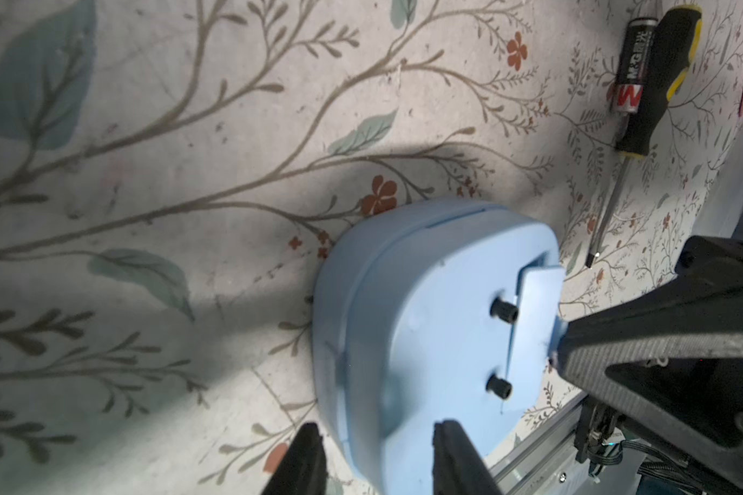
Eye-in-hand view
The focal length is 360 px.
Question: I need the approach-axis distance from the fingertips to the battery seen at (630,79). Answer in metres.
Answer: 0.157

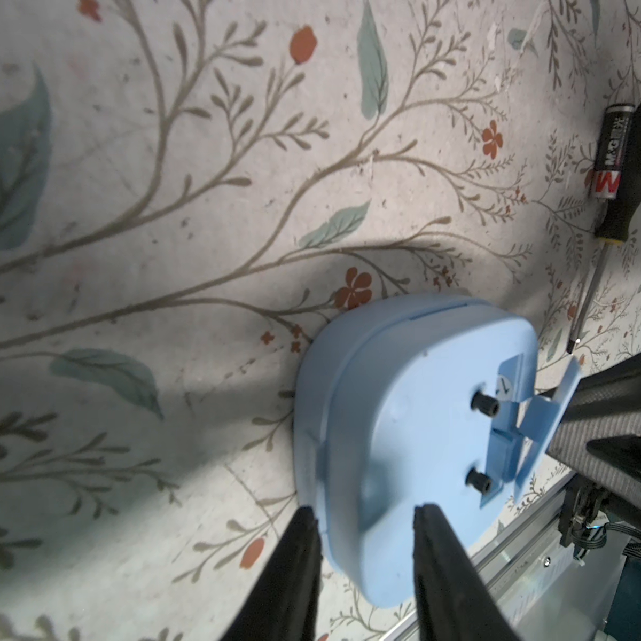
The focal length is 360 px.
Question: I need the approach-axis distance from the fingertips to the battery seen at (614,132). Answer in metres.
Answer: 0.159

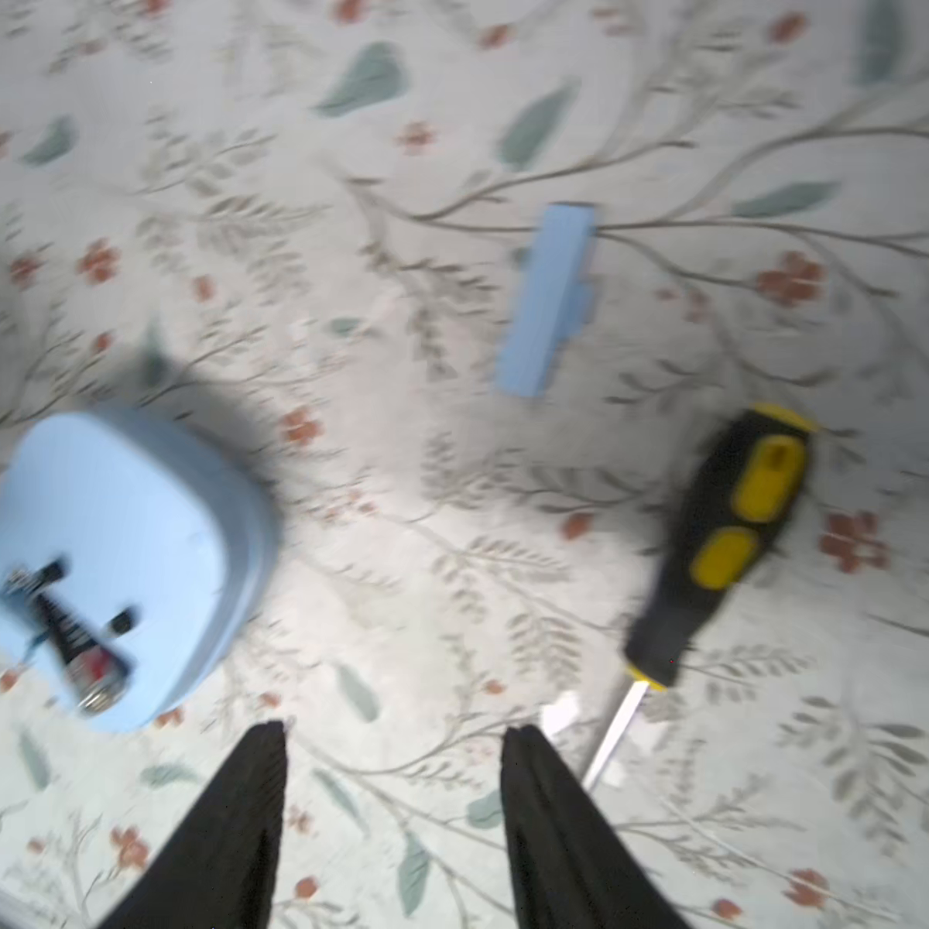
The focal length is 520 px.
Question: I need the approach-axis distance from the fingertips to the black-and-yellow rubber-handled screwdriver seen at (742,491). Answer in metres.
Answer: 0.064

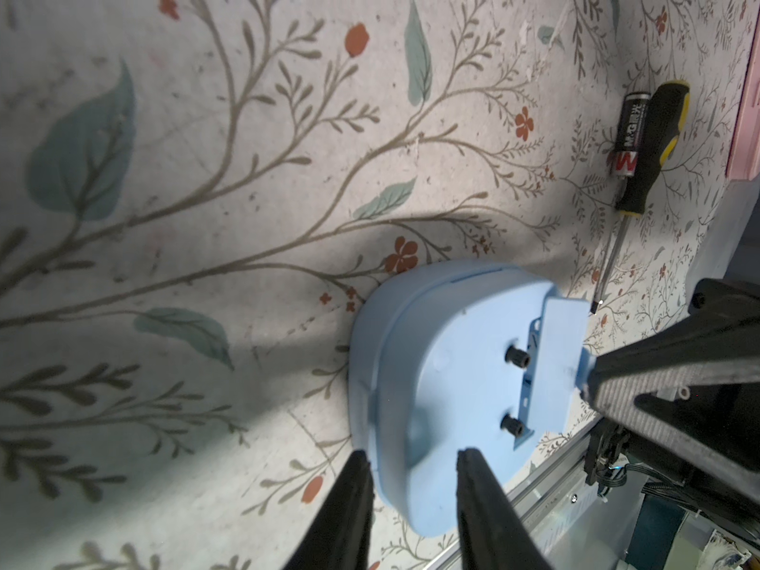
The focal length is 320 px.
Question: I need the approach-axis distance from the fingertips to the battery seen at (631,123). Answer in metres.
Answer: 0.159

